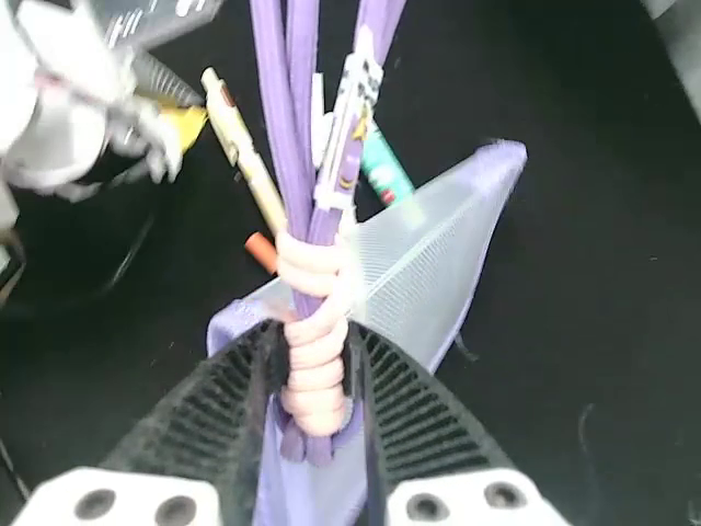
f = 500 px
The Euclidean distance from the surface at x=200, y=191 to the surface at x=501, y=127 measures 22.2 cm.
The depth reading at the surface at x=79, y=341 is 28.3 cm.
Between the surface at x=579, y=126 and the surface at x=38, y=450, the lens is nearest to the surface at x=38, y=450.
